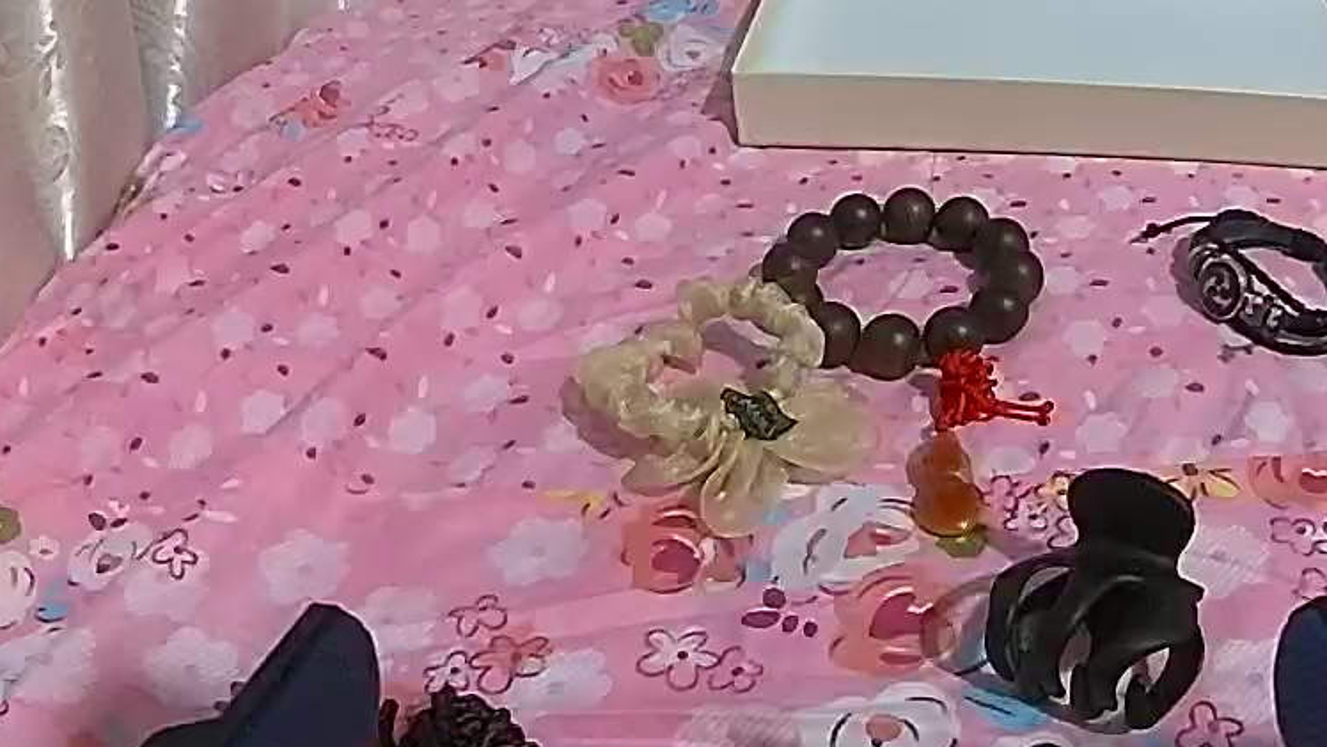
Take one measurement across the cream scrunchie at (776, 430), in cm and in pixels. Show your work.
Physical size: about 5.5 cm
Opposite edges: (652, 445), (821, 348)
Size in the image = sqrt((821 - 652)^2 + (445 - 348)^2) = 195 px
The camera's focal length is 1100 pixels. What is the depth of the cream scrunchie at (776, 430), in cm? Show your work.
Distance from the camera = focal length * physical size / size in the image = 1100 * 5.5 / 195 = 31.0 cm
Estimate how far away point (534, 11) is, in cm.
59.4
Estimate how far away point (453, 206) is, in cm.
41.5
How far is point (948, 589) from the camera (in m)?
0.269
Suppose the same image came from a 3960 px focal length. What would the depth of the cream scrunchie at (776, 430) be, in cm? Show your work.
Distance from the camera = focal length * physical size / size in the image = 3960 * 5.5 / 195 = 111.7 cm
